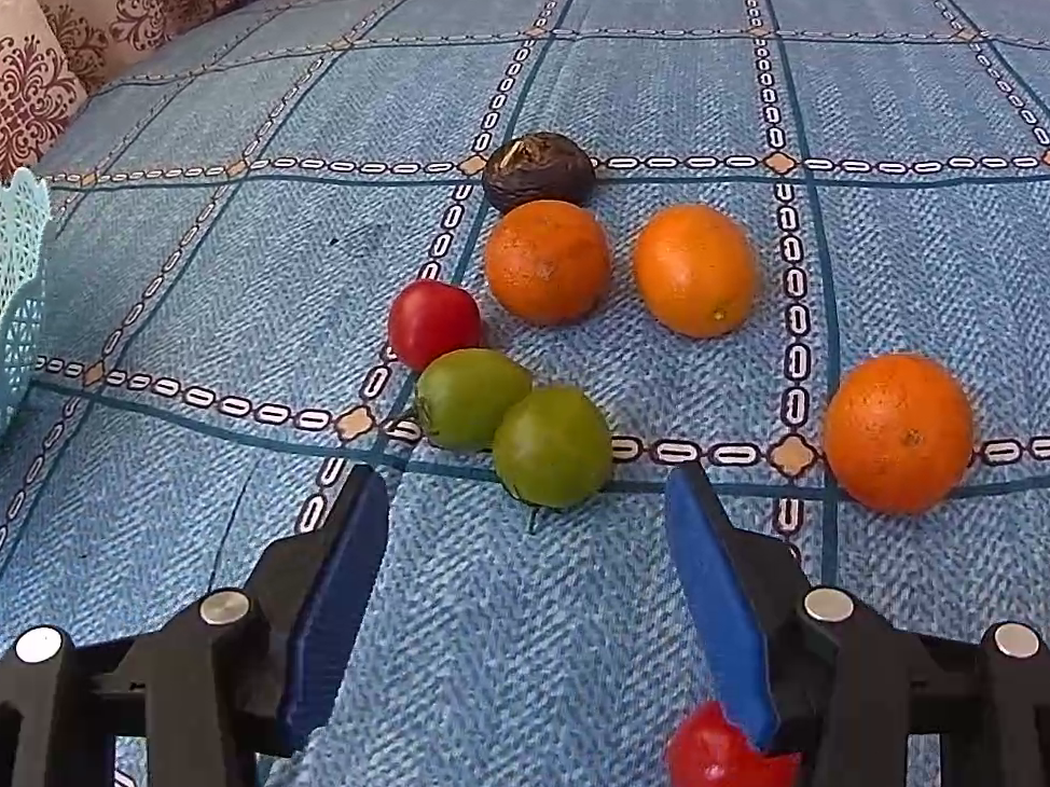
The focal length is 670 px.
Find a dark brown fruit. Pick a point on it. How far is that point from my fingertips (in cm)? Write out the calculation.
Where the fingertips would meet: pixel (531, 491), depth: about 12.9 cm
Dark brown fruit: pixel (541, 163), depth: about 23.8 cm
Forward = object depth - fingertip depth = 23.8 - 12.9 = 10.9 cm
Right of the fingertips: about 0.5 cm
Down from the fingertips: about -8.9 cm
Straight-line distance = sqrt(forward^2 + right^2 + down^2) = sqrt(10.9^2 + 0.5^2 + (-8.9)^2) = 14.1 cm
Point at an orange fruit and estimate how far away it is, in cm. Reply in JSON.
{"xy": [900, 426], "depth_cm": 13.2}
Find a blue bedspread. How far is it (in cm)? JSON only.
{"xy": [991, 178], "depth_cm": 21.3}
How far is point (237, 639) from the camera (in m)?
0.07
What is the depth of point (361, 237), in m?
0.26
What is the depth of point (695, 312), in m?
0.18
